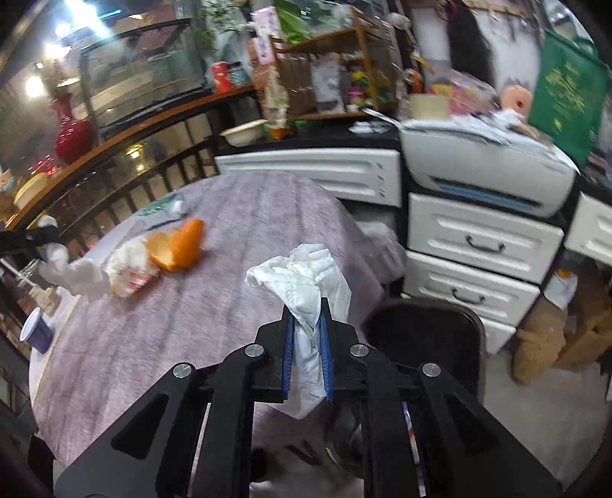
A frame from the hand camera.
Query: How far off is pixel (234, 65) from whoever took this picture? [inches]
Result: 33.9 in
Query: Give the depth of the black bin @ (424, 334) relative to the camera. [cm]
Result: 39.8 cm
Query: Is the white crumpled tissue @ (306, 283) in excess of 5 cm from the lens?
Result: yes
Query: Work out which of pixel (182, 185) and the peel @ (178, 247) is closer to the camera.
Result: the peel @ (178, 247)
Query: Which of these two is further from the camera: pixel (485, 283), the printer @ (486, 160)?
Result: pixel (485, 283)
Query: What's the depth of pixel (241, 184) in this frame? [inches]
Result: 20.9 in
